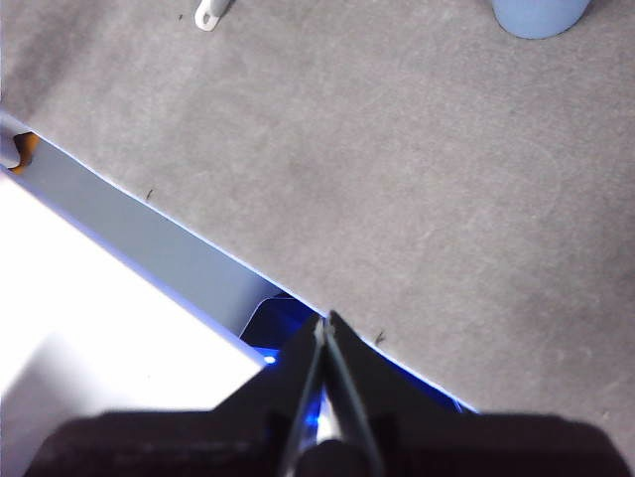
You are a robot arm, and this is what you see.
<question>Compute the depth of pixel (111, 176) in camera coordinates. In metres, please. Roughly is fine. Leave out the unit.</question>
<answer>0.39</answer>
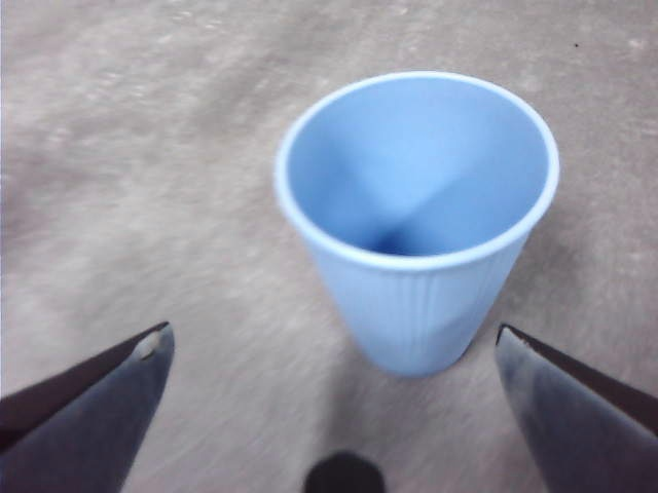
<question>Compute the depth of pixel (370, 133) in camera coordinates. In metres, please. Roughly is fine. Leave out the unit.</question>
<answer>0.18</answer>
